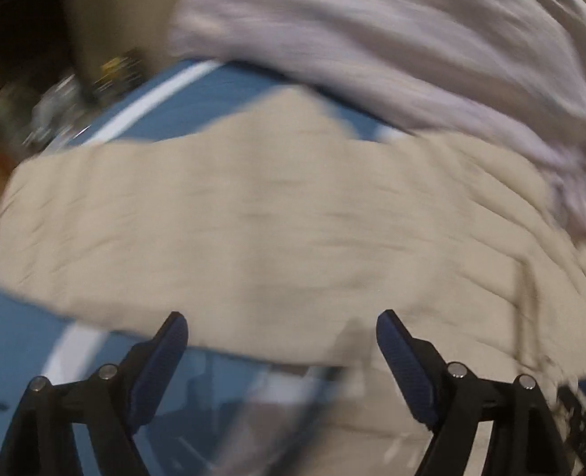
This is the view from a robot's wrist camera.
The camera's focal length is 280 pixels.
nearer to lens (the spot at x=233, y=441 / the spot at x=57, y=191)	spot at x=233, y=441
farther from camera (the spot at x=467, y=127 vs the spot at x=257, y=326)	spot at x=467, y=127
measured distance the spot at x=233, y=441 to the spot at x=174, y=312 (mm)	87
less depth (the spot at x=174, y=312 vs the spot at x=417, y=396)	spot at x=417, y=396
